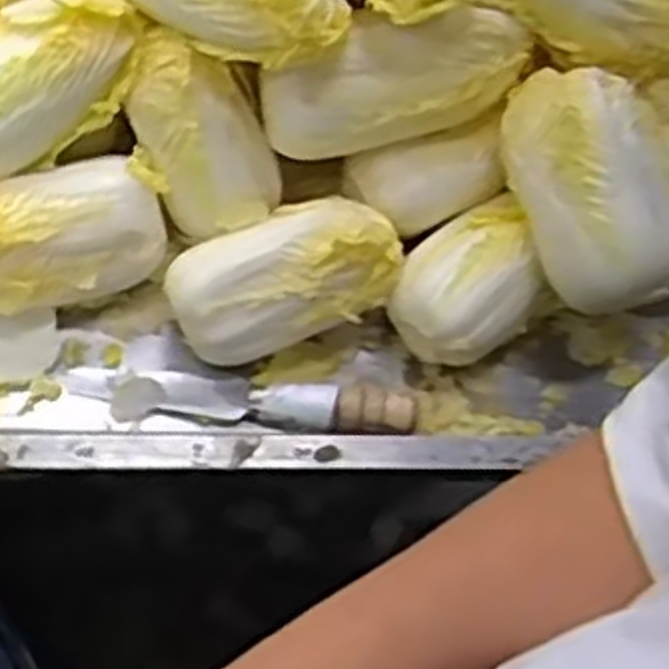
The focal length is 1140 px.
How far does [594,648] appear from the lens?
0.352 meters

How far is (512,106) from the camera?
25.84 inches

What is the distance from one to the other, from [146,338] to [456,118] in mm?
221

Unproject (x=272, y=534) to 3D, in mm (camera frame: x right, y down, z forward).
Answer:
(-68, 214, 1235)

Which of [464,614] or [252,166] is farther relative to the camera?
[252,166]

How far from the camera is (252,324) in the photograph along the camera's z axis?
0.634m

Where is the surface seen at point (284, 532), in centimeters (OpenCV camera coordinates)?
(-5.6, 21.2, 123.8)

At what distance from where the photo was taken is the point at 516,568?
413 millimetres

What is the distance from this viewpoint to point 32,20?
59.1 cm

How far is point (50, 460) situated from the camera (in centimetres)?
62.0

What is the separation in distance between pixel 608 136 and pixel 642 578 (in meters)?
0.297

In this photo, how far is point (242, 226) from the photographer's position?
0.660 m

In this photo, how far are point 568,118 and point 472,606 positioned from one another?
12.79 inches

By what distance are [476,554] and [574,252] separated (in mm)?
275

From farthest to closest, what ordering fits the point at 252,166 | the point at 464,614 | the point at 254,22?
the point at 252,166
the point at 254,22
the point at 464,614

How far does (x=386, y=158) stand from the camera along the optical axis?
671 mm

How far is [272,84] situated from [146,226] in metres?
0.107

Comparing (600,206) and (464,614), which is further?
(600,206)

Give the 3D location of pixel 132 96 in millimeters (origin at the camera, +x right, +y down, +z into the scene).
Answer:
(-114, -134, 632)

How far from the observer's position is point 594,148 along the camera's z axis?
0.636 meters

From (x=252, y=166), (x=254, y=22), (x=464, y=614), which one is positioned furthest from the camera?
(x=252, y=166)

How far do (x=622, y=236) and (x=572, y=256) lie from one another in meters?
0.030
